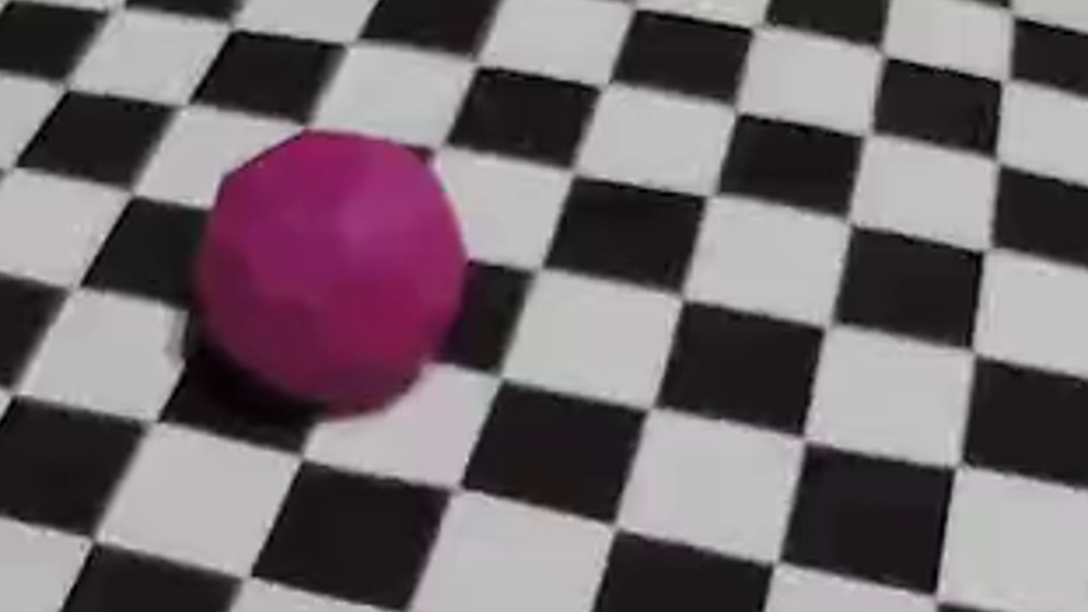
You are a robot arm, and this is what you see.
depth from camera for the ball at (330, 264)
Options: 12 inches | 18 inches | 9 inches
9 inches
